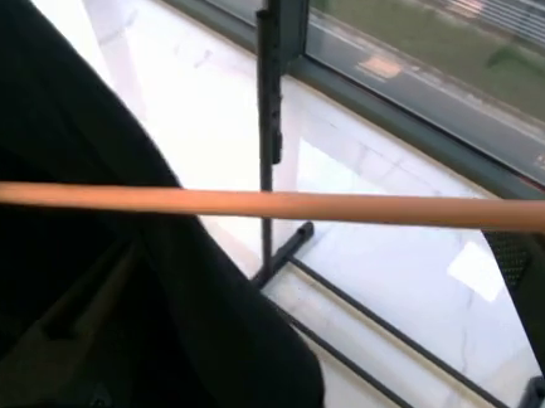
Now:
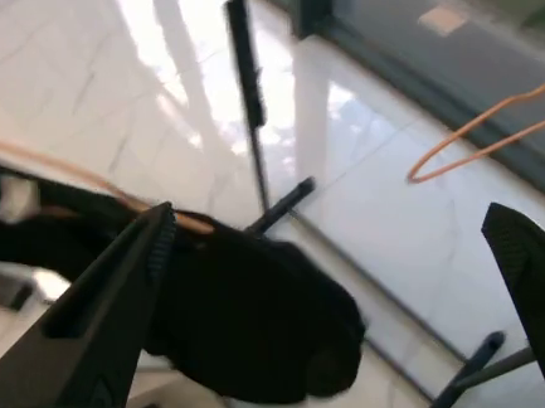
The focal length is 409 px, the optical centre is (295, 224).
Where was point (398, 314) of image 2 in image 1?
[428, 368]
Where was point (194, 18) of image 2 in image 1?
[157, 59]
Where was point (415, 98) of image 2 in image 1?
[404, 134]
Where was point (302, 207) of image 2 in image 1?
[303, 255]
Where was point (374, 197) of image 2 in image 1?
[378, 238]
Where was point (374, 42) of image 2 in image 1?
[353, 79]
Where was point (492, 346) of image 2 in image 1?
[539, 395]
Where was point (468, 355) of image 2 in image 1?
[513, 407]
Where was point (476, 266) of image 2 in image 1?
[498, 304]
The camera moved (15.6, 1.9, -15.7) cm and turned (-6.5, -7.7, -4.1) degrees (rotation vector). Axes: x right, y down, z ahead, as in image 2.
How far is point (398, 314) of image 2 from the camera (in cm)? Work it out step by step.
Match in image 1: (428, 368)
Lens distortion: small
With the camera's turn undone = (428, 368) rotated by (6.5, 7.7, 4.1) degrees = (477, 335)
Shift in x = 477 − 398 = 79 px
Pixels from centre = 477 − 295 = 182 px
Depth = (focal length × move right − pixels from centre × move ahead) ÷ shift = (409 × 15.6 − 182 × (-15.7)) ÷ 79 = (6380.4 − (-2857.4)) ÷ 79 = 9237.8 ÷ 79 = 116.9 cm
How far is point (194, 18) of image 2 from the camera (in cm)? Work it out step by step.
Match in image 1: (157, 59)
Lens distortion: small
With the camera's turn undone = (157, 59) rotated by (6.5, 7.7, 4.1) degrees = (224, 1)
Shift in x = 224 − 194 = 30 px
Pixels from centre = 224 − 295 = -71 px
Depth = (focal length × move right − pixels from centre × move ahead) ÷ shift = (409 × 15.6 − (-71) × (-15.7)) ÷ 30 = (6380.4 − 1114.7) ÷ 30 = 5265.7 ÷ 30 = 175.5 cm
